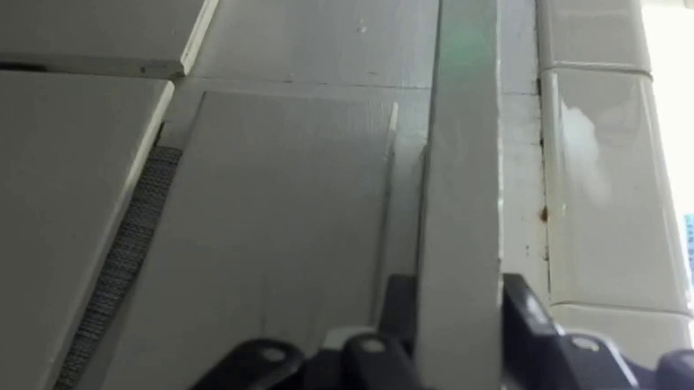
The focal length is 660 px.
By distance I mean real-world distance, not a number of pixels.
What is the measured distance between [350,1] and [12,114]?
9.08 inches

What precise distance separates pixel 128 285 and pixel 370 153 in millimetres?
144

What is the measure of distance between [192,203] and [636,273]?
221mm

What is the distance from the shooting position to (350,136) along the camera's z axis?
36.4 cm

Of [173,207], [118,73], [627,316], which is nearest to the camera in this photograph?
[627,316]

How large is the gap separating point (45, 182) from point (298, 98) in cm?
14.8

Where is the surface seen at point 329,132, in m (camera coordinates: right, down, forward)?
(-0.010, -0.034, 0.366)

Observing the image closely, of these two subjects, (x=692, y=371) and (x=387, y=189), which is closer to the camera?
(x=692, y=371)

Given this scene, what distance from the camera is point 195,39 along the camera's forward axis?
42.8 cm

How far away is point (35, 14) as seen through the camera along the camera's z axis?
0.445 m

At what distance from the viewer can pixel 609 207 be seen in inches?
13.04

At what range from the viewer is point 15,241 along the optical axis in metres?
0.333

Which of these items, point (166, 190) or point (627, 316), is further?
point (166, 190)

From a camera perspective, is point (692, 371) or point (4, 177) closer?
point (692, 371)

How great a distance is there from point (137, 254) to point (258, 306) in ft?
0.246

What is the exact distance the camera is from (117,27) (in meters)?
0.431

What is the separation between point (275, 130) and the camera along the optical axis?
0.370 metres

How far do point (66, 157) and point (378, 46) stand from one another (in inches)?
7.96

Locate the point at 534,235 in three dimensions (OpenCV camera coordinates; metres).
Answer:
(0.093, 0.021, 0.329)

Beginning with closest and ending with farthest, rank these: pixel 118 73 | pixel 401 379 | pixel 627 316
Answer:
1. pixel 401 379
2. pixel 627 316
3. pixel 118 73

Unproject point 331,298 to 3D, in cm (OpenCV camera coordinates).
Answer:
(-0.7, 4.8, 30.3)

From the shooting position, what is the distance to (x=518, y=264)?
0.320m

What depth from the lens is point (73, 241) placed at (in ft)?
1.092
